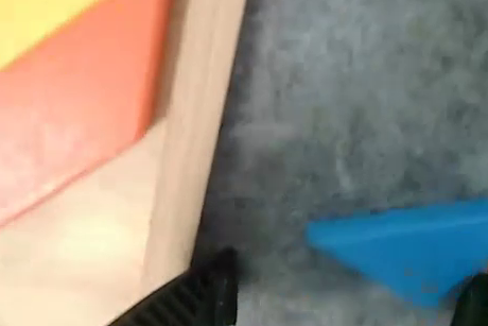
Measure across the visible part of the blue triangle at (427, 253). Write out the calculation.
Physical size ≈ 2.4 cm
Edges: (421, 207), (434, 305)
Apparent size = √((434 − 421)² + (305 − 207)²) = 99 px
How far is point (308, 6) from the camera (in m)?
0.095
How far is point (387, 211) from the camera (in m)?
0.109
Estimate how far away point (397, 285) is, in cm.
11.0
